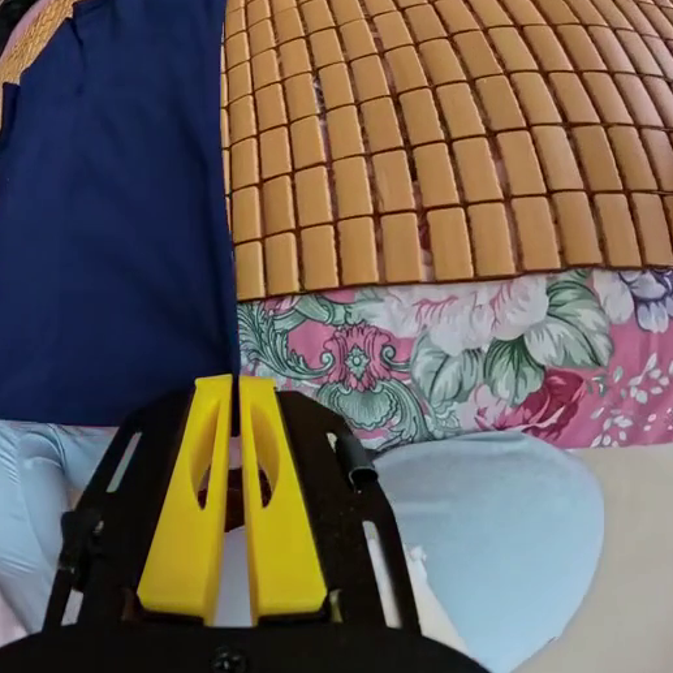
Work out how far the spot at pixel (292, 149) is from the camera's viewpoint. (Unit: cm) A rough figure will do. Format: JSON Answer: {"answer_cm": 21}
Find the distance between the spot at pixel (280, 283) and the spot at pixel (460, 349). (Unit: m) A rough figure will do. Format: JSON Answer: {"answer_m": 0.10}
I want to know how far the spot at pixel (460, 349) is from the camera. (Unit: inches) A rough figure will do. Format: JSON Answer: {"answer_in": 7}
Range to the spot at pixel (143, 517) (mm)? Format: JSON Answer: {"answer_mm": 60}
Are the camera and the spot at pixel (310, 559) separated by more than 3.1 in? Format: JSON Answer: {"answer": false}
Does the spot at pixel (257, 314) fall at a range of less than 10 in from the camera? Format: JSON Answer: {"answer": true}
